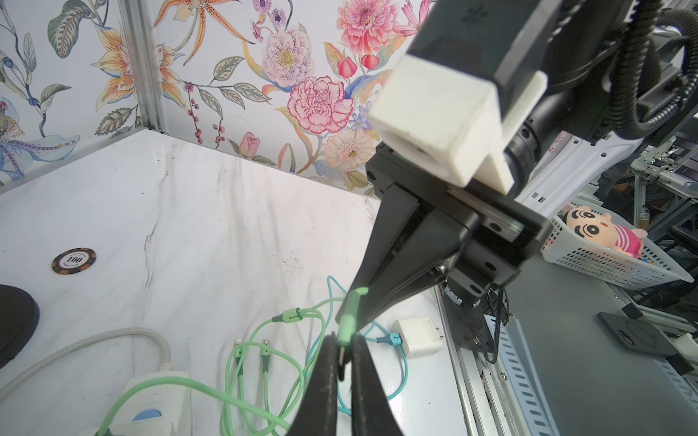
Input: What's the approach-axis offset to the white charger at <422, 342> from the fingertips? Round it.
Output: Approx. 0.17 meters.
Input: Should the jaws be shifted right to match up with the white charger at <422, 342>? Yes or no?
Output: Yes.
